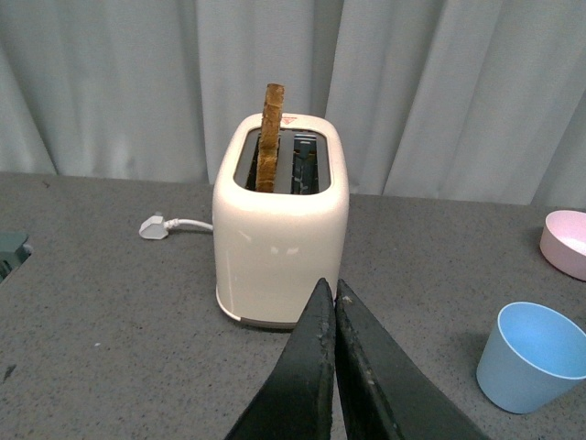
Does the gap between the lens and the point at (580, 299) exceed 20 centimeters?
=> yes
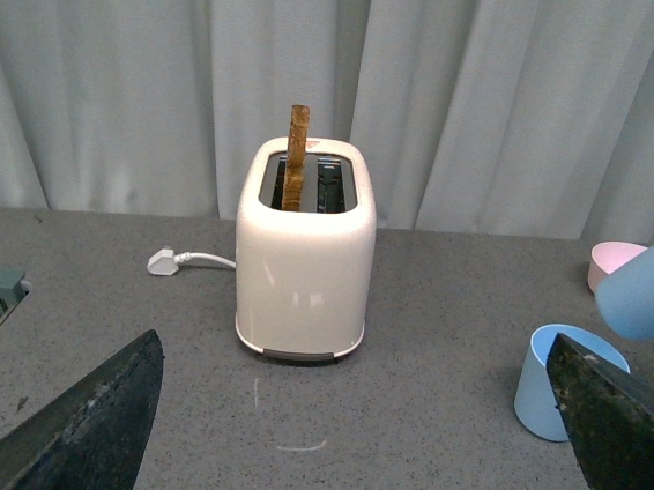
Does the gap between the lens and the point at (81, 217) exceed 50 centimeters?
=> yes
